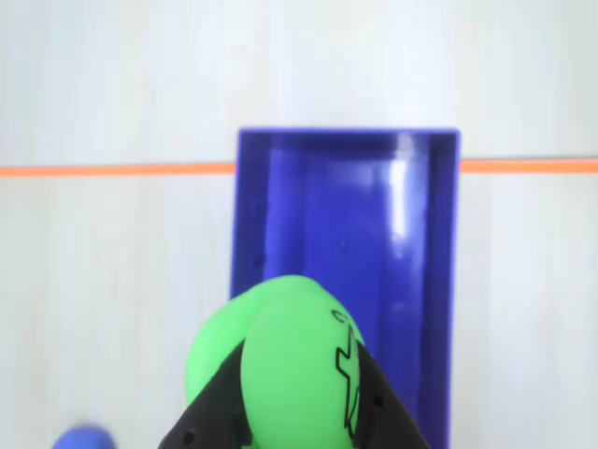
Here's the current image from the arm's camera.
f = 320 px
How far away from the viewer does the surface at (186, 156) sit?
26.4 centimeters
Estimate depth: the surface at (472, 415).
19.5 centimeters
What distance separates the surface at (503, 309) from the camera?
20.2 centimeters
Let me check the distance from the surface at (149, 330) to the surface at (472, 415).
22.9 centimeters
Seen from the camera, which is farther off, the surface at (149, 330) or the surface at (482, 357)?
the surface at (149, 330)
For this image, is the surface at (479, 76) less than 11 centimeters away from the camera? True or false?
false
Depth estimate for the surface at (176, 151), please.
26.6 centimeters
